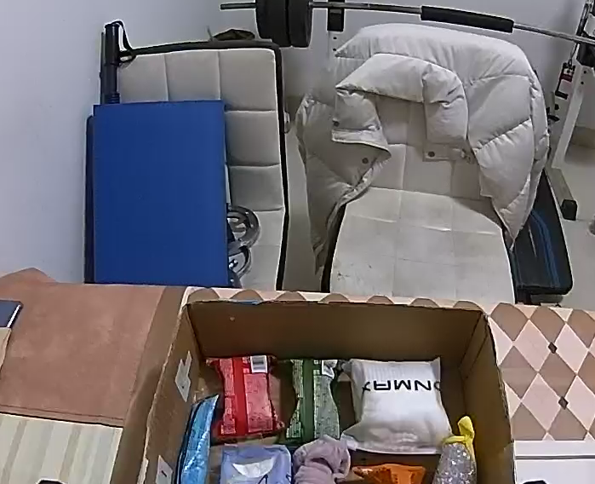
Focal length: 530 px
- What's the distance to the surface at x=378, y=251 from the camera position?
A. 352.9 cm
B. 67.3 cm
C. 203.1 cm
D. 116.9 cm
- D. 116.9 cm
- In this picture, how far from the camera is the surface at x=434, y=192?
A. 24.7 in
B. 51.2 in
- B. 51.2 in
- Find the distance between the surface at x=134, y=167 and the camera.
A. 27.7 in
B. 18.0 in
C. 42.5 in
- C. 42.5 in
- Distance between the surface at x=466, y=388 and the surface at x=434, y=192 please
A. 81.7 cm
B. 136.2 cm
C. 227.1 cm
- A. 81.7 cm
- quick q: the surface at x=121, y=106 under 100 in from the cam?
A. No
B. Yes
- B. Yes
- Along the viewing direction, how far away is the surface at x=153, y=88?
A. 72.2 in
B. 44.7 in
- B. 44.7 in
